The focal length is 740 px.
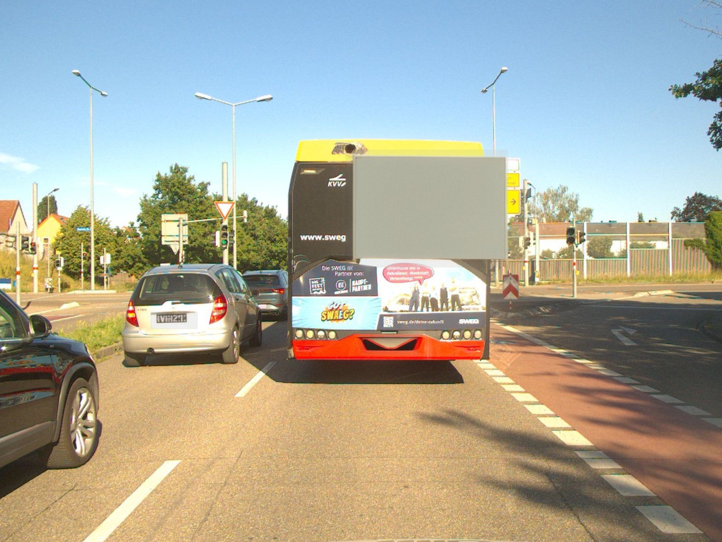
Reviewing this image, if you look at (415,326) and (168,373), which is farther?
(168,373)

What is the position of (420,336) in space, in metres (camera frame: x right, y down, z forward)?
(0.74, 0.77, 9.09)

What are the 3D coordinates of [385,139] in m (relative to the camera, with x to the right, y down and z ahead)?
(0.31, -1.56, 9.19)

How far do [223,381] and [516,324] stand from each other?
11.3 m

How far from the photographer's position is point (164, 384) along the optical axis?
10.1 meters

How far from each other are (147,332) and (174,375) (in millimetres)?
998

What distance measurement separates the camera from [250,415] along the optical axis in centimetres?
771

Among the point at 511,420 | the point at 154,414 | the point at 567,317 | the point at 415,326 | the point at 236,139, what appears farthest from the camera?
the point at 236,139

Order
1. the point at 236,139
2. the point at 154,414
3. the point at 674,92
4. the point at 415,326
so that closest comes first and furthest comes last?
the point at 154,414 < the point at 415,326 < the point at 674,92 < the point at 236,139

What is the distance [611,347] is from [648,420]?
7202 millimetres

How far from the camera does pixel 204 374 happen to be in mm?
11096

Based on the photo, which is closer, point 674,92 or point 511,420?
point 511,420

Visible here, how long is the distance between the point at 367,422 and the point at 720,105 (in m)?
8.05

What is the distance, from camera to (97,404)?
6.34 m

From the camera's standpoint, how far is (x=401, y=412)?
26.0 ft

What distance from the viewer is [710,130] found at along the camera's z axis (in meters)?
14.5

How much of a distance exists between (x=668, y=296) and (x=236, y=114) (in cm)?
2064

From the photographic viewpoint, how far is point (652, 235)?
213 feet

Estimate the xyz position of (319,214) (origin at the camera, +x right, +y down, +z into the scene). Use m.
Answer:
(-0.51, -0.67, 9.10)

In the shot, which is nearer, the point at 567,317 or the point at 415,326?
the point at 415,326

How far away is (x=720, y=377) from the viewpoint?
1033 centimetres

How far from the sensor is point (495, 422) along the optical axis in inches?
285

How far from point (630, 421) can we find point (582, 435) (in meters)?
0.97
